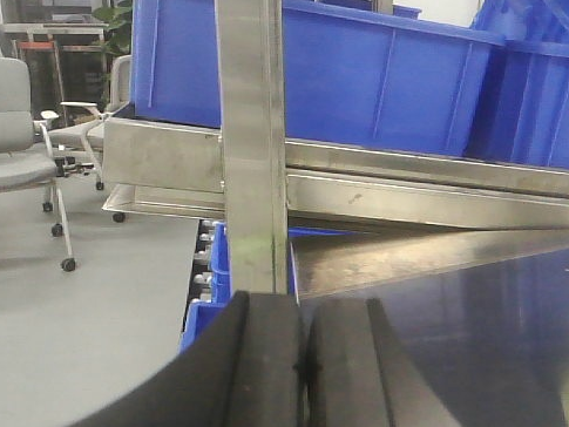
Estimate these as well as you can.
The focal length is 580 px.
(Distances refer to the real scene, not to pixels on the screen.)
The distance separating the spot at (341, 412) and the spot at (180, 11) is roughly 658 mm.
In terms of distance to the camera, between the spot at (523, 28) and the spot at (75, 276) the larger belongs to the spot at (75, 276).
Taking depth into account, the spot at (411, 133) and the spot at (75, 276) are 2112 mm apart.
